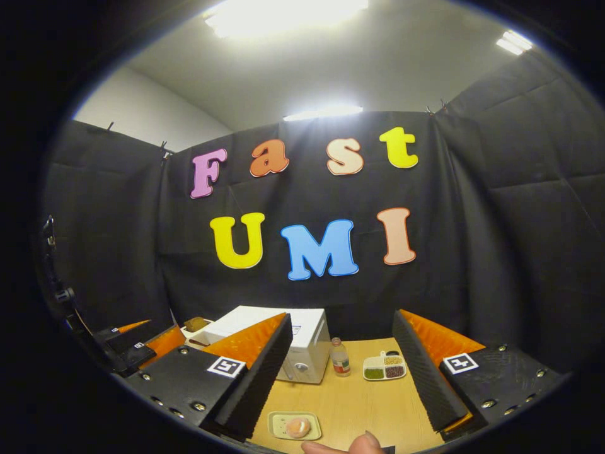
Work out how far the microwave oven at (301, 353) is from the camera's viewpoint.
478 mm

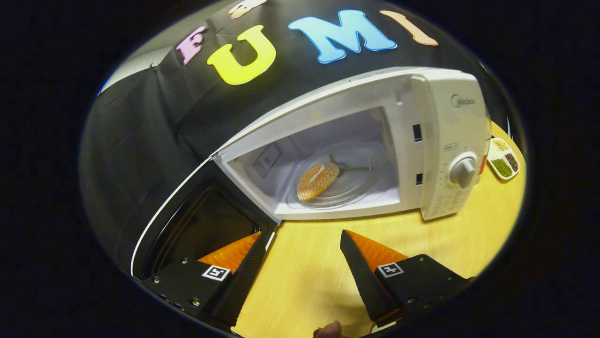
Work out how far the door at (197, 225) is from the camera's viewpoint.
181 mm

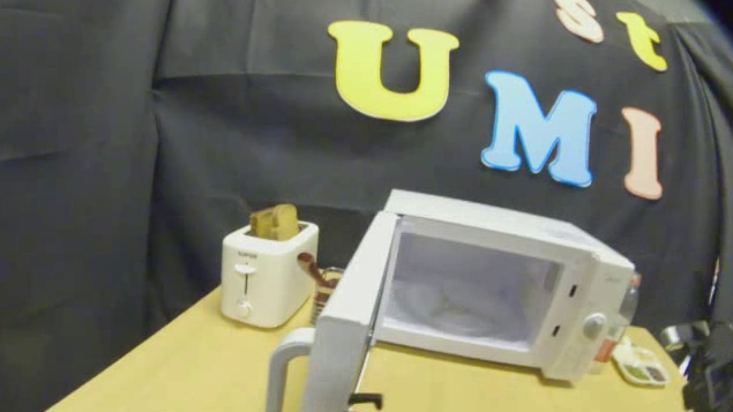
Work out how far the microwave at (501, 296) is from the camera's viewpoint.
744 mm

